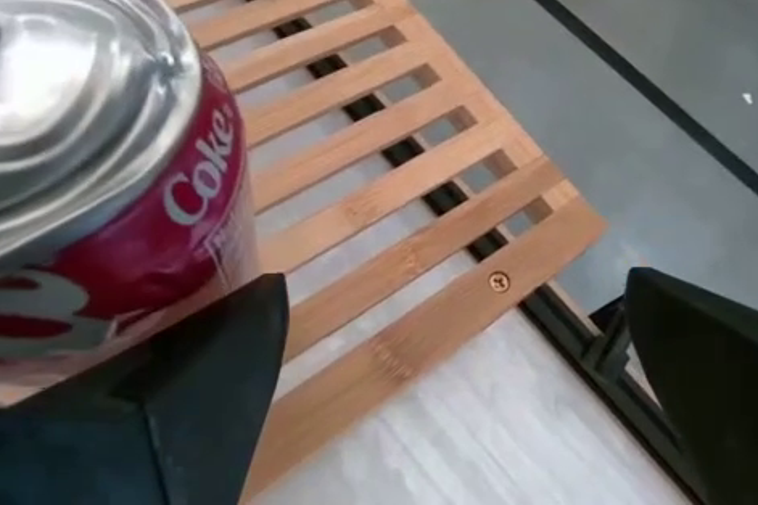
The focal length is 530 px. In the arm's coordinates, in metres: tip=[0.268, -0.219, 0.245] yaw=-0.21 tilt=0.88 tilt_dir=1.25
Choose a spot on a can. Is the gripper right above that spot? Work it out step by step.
Can: at (52, 182)
Spot straight below the gripper: (400, 389)
Gap right in the picture ≈ -0.065 m
Gap up in the picture ≈ 0.002 m
Picture right, in the arm's axes = (cos(yaw), sin(yaw)) = (cos(-0.21), sin(-0.21)) = (0.978, -0.208)
Picture up, in the arm's axes = (-sin(yaw), cos(yaw)) = (0.208, 0.978)
Move = gap right · picture right + gap up · picture up = -0.065 · (0.978, -0.208) + 0.002 · (0.208, 0.978) = (-0.063, 0.015) m
New position = tip + move = (0.268, -0.219) + (-0.063, 0.015) = (0.205, -0.204) m
Length of the move = √((-0.063)² + 0.015²) = 0.065 m
Lined up (within 0.02 m)? 0.065 ≥ 0.02, so no
